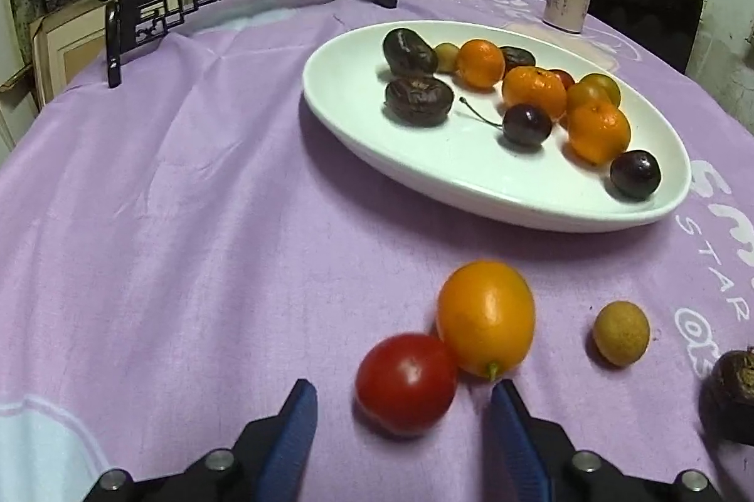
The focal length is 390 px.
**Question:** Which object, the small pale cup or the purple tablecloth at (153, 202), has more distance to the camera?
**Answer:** That's the small pale cup.

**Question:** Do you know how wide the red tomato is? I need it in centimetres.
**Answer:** The red tomato: about 2.9 cm.

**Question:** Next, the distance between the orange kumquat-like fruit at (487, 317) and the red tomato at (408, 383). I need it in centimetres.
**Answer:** Close to 3.2 cm.

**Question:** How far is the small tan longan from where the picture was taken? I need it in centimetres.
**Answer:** Around 13.0 cm.

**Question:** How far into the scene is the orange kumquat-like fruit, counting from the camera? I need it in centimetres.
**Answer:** Its depth is about 11.7 cm.

